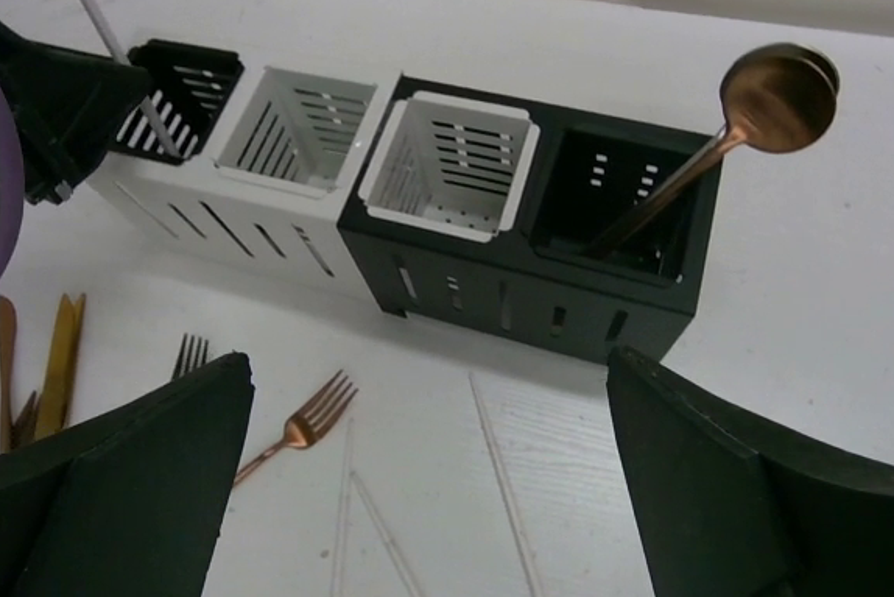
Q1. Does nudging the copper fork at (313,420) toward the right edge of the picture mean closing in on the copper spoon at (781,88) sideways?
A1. yes

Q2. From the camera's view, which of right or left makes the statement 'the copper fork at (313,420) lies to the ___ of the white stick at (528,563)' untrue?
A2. right

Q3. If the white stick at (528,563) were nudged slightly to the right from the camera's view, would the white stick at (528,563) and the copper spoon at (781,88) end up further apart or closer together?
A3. closer together

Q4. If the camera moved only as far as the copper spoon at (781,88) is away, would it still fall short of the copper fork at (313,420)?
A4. yes

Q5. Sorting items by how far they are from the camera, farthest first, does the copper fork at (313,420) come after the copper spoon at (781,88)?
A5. no

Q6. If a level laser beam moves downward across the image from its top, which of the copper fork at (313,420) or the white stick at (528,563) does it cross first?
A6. the copper fork

